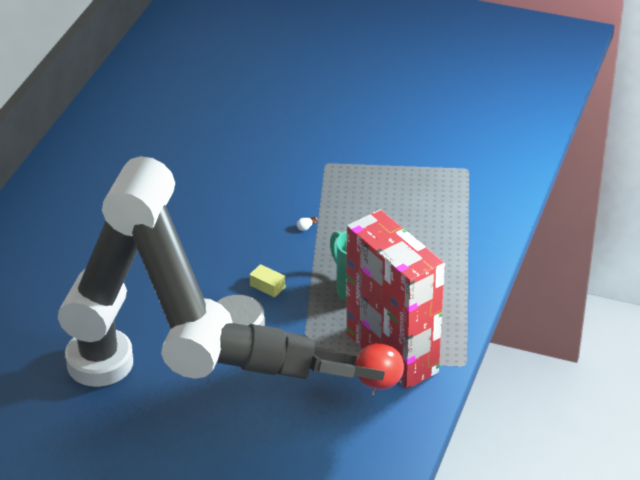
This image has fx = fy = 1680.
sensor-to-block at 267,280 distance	267 cm.
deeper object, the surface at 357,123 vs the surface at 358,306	The surface at 357,123.
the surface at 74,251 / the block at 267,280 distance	34 cm.
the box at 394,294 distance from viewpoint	243 cm.
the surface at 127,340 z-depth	255 cm.
